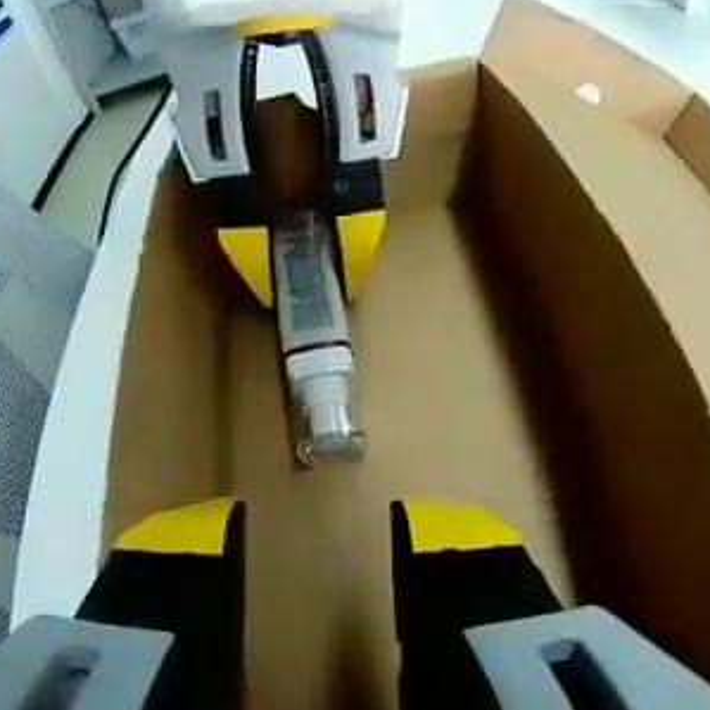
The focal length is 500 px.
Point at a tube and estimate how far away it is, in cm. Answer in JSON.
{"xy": [309, 298], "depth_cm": 21.0}
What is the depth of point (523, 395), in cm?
19.3
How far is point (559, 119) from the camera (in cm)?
18.2
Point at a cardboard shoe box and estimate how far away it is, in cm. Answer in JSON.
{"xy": [616, 345], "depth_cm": 14.1}
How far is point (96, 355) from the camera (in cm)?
26.7
